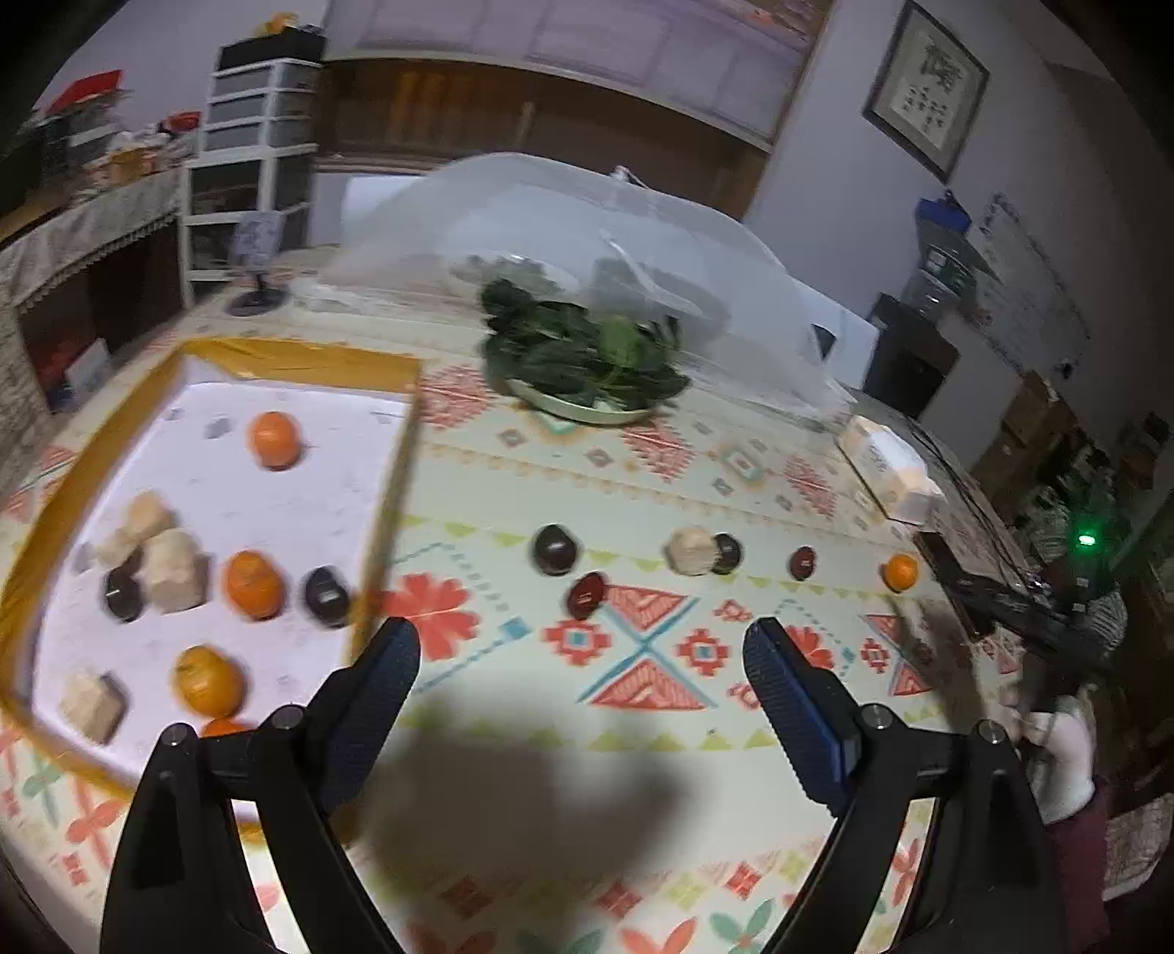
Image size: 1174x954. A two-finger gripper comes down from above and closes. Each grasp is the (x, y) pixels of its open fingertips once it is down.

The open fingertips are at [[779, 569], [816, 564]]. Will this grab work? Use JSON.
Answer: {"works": true}

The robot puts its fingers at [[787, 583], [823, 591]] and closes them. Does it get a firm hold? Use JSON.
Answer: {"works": false, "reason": "misses"}

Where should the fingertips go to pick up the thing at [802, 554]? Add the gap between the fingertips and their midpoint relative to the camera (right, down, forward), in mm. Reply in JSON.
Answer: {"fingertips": [[780, 549], [817, 586]], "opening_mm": 44, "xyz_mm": [175, 57, 333]}

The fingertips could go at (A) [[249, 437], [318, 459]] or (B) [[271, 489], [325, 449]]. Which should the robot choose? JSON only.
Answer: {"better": "A", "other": "slips"}

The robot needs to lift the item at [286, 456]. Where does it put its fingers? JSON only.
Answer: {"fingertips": [[252, 476], [302, 435]]}

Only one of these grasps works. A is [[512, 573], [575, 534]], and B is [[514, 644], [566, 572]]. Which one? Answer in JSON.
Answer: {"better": "A", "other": "finger_hits_object"}

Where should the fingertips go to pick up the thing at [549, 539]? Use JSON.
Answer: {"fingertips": [[531, 594], [580, 534]]}

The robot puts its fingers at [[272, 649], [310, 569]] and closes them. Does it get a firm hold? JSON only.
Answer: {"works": false, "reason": "slips"}

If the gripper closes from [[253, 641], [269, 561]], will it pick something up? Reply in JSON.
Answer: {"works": true}

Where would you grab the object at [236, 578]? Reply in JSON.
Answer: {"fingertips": [[243, 649], [270, 554]]}

